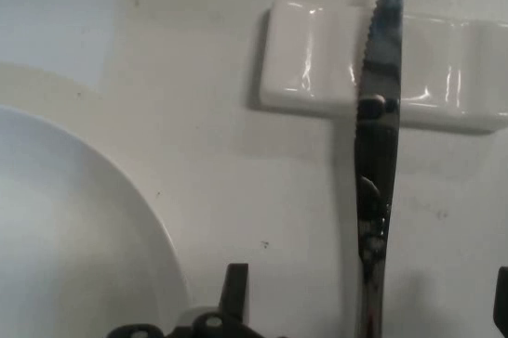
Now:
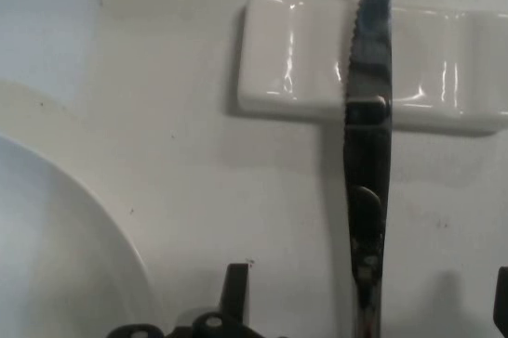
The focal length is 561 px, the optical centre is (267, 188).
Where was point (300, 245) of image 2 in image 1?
[311, 230]
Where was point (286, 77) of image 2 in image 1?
[304, 76]
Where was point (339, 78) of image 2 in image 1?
[352, 78]
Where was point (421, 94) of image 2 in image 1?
[427, 94]
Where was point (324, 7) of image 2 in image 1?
[341, 13]
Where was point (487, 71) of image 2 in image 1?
[488, 75]
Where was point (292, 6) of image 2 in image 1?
[312, 12]
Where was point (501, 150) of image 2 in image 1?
[499, 149]
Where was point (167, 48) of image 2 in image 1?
[195, 46]
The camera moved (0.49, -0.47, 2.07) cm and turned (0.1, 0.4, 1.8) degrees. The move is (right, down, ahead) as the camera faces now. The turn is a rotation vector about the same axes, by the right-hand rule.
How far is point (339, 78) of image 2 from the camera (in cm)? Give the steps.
Match in image 1: (352, 78)
Lens distortion: small
With the camera's turn undone = (352, 78) rotated by (-0.1, -0.4, -1.8) degrees = (344, 77)
Parallax in x = 344 - 339 = 5 px, too small to triangulate
Depth by eye ≈ 20.6 cm
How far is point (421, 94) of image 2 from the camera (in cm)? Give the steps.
Match in image 1: (427, 94)
Lens distortion: small
With the camera's turn undone = (427, 94) rotated by (-0.1, -0.4, -1.8) degrees = (420, 90)
Parallax in y = 90 - 94 = -4 px, too small to triangulate
Depth by eye ≈ 20.5 cm
